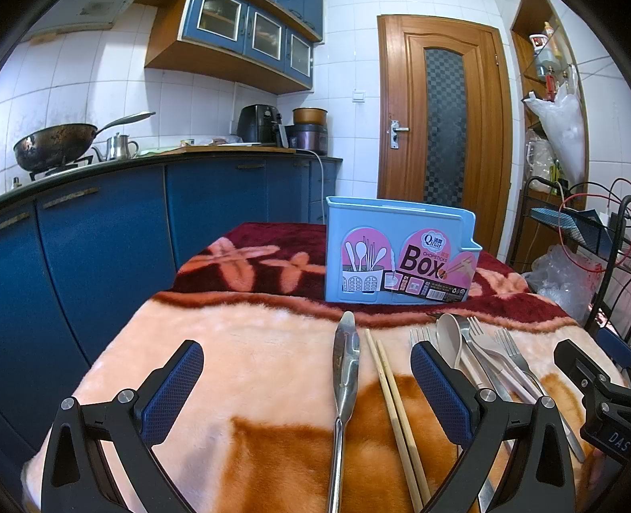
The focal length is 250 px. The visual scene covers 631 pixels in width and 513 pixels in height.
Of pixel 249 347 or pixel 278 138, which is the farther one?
pixel 278 138

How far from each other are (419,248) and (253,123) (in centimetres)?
120.5

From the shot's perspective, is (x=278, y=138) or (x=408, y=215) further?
(x=278, y=138)

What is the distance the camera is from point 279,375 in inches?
6.37

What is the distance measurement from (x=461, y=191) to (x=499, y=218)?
0.303 meters

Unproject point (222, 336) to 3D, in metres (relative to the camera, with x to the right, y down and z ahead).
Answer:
(-0.081, 0.069, 0.196)

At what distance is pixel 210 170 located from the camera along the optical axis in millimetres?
708

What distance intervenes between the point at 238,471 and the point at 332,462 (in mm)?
52

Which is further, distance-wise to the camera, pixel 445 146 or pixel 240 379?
pixel 445 146

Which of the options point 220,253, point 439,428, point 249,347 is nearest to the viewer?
point 439,428

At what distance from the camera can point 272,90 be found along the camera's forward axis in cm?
147.2

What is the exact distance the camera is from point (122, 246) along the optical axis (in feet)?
1.612

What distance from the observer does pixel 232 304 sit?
0.797 feet

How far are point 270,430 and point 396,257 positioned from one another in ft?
0.642

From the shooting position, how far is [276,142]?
119.9 cm

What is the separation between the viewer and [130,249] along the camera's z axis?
1.691 ft

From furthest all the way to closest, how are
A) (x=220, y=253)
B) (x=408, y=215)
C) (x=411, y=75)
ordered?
(x=411, y=75)
(x=220, y=253)
(x=408, y=215)

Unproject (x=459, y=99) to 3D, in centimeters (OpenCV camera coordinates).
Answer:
(87.0, -96.1, 107.9)

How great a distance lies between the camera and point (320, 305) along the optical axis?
25.3 cm

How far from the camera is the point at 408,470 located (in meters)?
0.090

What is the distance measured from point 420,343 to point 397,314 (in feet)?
0.473

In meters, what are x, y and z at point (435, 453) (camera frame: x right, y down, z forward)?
(0.072, 0.115, 0.098)

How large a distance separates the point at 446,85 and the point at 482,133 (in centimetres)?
36.2
